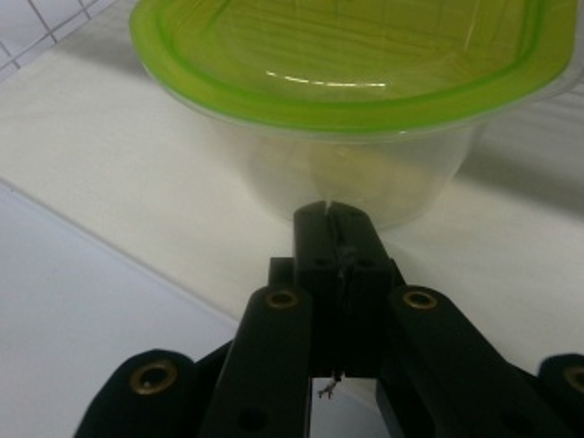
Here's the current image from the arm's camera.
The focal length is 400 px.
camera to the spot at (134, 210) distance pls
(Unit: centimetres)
14.5 centimetres
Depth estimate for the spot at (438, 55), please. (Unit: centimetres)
18.1 centimetres
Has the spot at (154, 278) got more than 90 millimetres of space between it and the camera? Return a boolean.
true
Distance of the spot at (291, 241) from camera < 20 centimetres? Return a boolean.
true
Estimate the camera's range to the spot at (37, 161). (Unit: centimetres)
16.6 centimetres
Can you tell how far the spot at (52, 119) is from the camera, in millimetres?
181 millimetres
